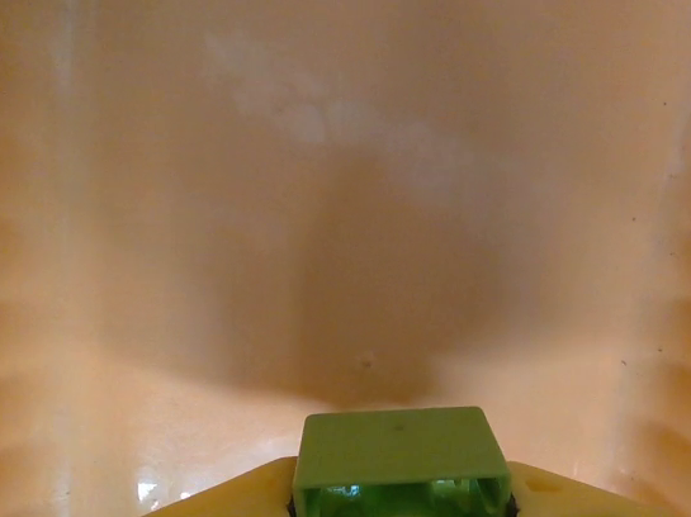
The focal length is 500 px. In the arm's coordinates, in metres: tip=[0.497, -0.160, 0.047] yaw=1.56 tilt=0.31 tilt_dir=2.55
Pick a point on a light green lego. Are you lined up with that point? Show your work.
Light green lego: pixel (402, 446)
Where the gripper would land: (401, 485)
Error right in the picture ≈ -0.002 m
Error up in the picture ≈ 0.014 m
Picture right, in the arm's axes = (cos(yaw), sin(yaw)) = (cos(1.56), sin(1.56)) = (0.011, 1.000)
Picture up, in the arm's axes = (-sin(yaw), cos(yaw)) = (-1.000, 0.011)
Move = error right × picture right + error up × picture up = -0.002 × (0.011, 1.000) + 0.014 × (-1.000, 0.011) = (-0.014, -0.002) m
New position = tip + move = (0.497, -0.160) + (-0.014, -0.002) = (0.483, -0.162) m
Distance to move = √((-0.014)² + (-0.002)²) = 0.014 m
Lined up (within 0.02 m)? 0.014 < 0.02, so yes
